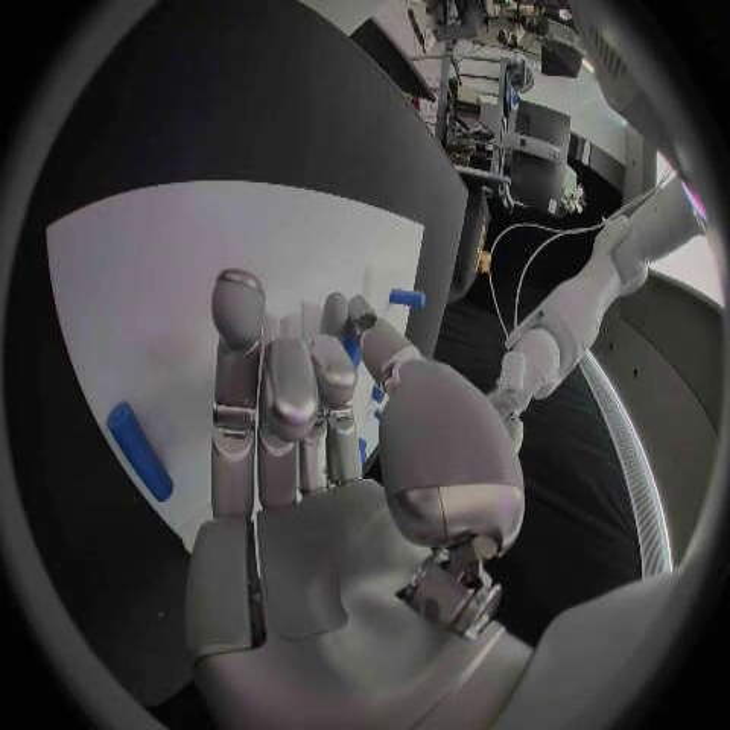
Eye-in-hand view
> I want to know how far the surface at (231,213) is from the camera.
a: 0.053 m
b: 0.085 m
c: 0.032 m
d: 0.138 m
b
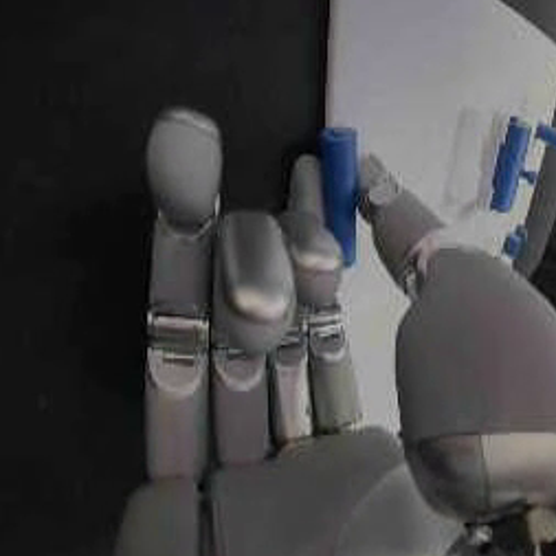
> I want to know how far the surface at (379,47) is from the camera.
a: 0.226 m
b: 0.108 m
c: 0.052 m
b
